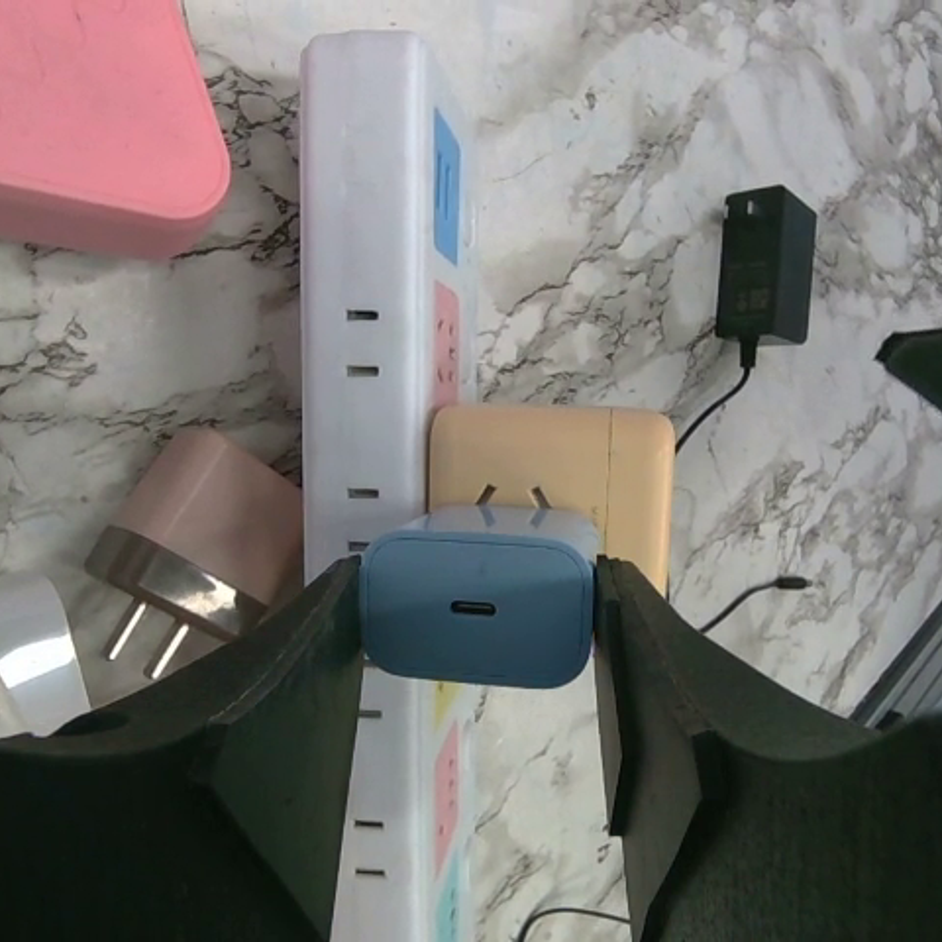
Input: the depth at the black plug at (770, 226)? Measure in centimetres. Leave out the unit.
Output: 37.6
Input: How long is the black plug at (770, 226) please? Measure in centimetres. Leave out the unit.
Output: 7.4
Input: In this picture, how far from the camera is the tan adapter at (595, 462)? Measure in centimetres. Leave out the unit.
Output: 17.9
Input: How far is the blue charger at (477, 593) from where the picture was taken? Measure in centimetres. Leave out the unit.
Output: 13.9
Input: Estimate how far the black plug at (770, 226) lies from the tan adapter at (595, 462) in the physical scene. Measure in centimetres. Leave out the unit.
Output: 25.3
